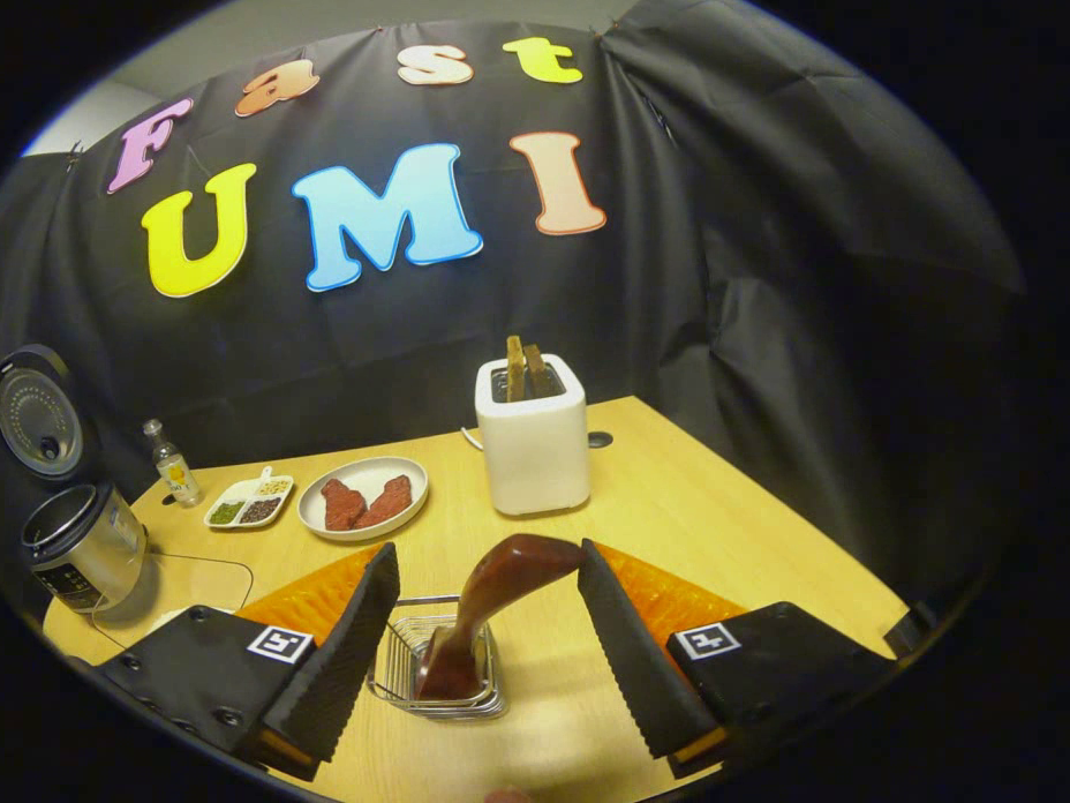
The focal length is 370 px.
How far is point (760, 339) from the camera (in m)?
0.56
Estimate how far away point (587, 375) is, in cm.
78.5
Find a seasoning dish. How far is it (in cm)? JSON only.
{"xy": [245, 505], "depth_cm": 49.8}
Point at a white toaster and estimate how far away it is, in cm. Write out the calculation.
Pixel: (533, 444)
Edge pixels: (480, 431), (585, 417)
Apparent size = √((585 − 480)² + (431 − 417)²) = 106 px
Actual size ≈ 10.7 cm
Distance = focal length × actual size ÷ apparent size = 370 × 10.7 ÷ 106 = 37.3 cm
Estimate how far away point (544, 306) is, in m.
0.73
